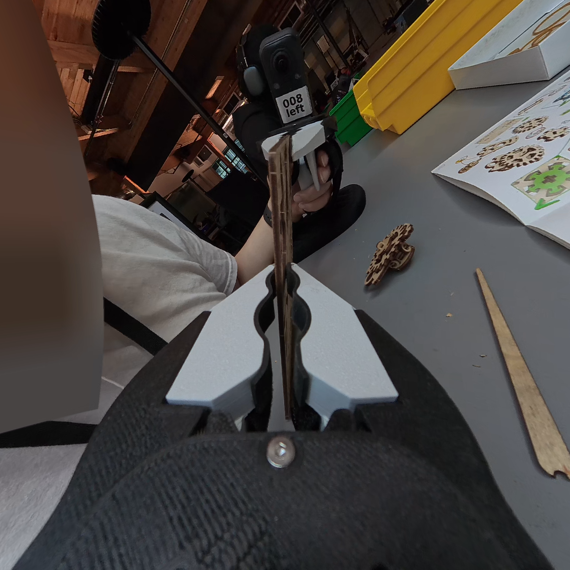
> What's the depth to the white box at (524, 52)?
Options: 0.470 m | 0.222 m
0.222 m
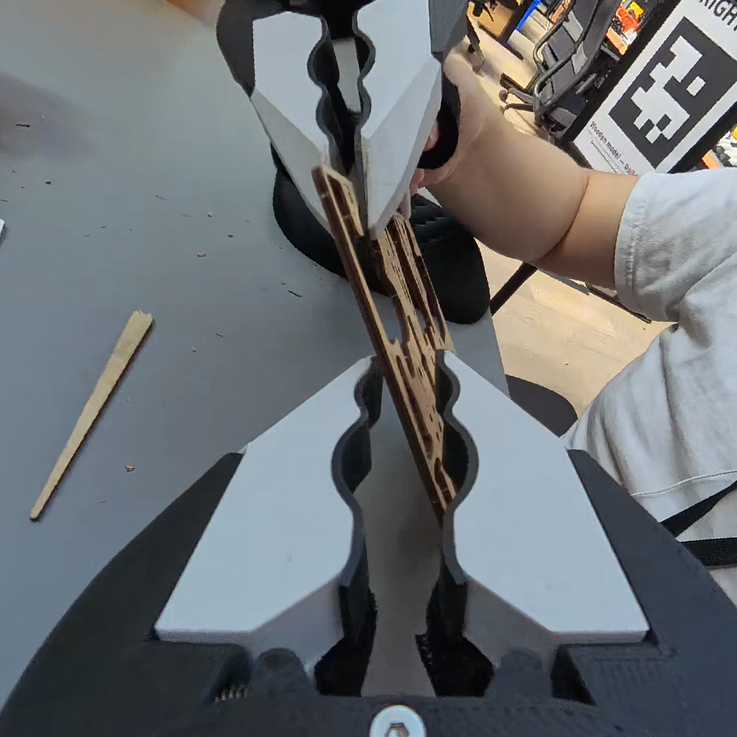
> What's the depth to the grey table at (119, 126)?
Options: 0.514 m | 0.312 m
0.312 m
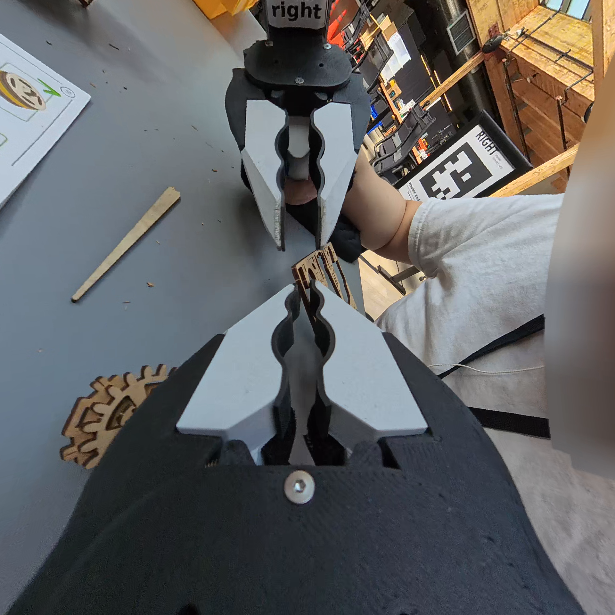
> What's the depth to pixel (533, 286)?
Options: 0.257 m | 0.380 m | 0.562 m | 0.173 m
0.257 m
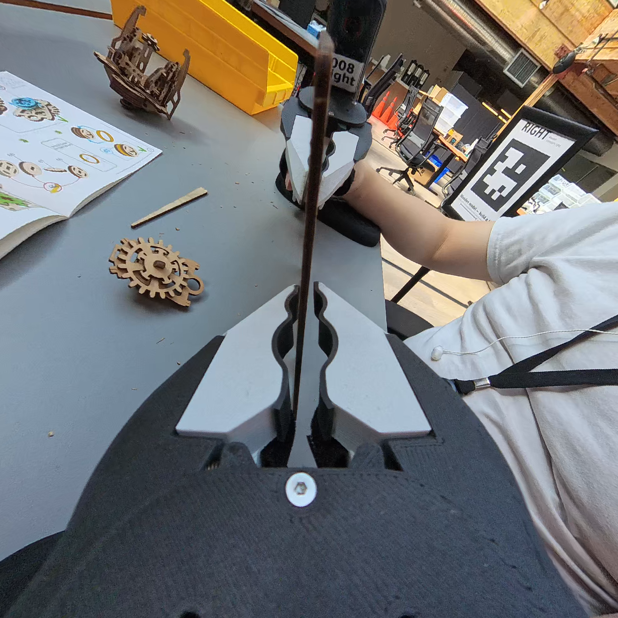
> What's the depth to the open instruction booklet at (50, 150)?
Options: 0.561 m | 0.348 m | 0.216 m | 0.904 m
0.216 m
